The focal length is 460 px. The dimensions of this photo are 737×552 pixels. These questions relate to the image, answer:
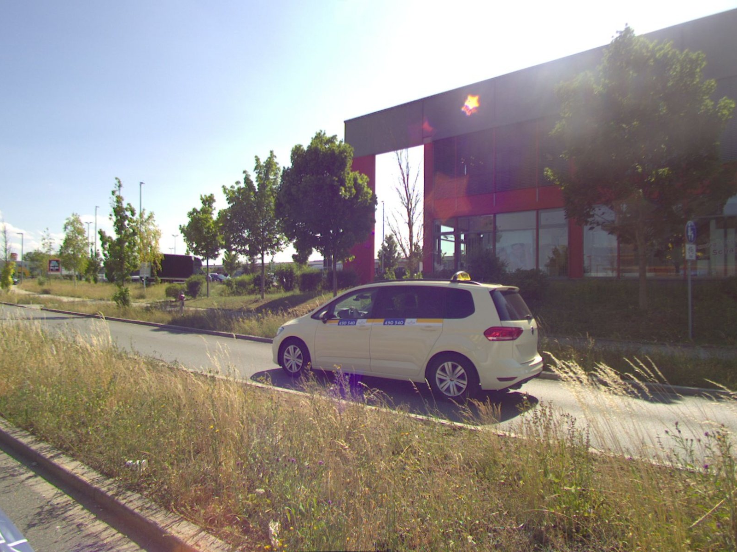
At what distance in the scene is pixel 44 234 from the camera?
50.6 m

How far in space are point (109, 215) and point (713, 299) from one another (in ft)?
78.8

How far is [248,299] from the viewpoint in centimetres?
2670

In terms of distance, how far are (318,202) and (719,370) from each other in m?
15.0

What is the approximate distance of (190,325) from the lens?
50.6 ft

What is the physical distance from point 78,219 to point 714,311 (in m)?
47.1

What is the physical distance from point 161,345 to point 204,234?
59.8ft

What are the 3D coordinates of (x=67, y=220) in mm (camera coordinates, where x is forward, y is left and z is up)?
(41380, 28025, 5070)

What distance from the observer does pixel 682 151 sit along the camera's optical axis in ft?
45.0

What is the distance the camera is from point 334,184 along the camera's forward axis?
19673 mm

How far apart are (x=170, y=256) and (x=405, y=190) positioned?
3963 cm

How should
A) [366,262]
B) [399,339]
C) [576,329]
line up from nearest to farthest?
[576,329] < [399,339] < [366,262]

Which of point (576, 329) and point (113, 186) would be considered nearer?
point (576, 329)

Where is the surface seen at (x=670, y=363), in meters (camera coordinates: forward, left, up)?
(8.04, -5.08, -1.43)

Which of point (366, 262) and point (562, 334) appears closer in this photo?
point (562, 334)

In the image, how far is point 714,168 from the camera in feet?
43.1

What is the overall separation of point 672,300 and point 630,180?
462cm

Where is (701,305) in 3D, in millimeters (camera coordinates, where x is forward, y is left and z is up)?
(15080, -10462, -913)

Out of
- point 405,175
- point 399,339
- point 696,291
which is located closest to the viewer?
point 399,339

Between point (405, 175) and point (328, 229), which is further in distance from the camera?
point (328, 229)

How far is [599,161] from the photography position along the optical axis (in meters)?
14.0

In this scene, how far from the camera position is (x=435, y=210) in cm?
2692

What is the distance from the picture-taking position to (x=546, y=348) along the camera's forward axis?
5449 millimetres
